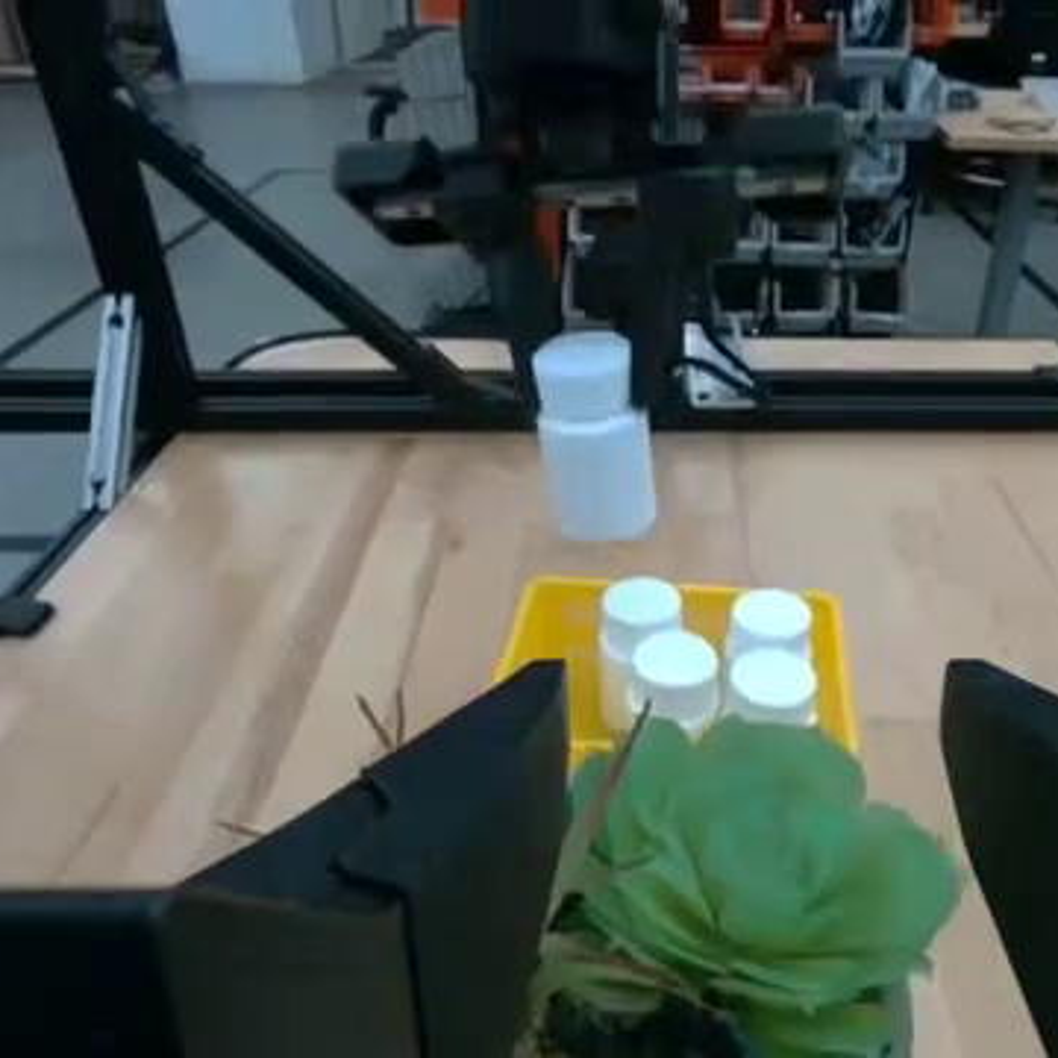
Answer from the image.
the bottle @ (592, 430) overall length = 3.0 inches
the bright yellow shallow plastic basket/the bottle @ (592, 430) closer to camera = the bottle
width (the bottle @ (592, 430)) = 1.5 inches
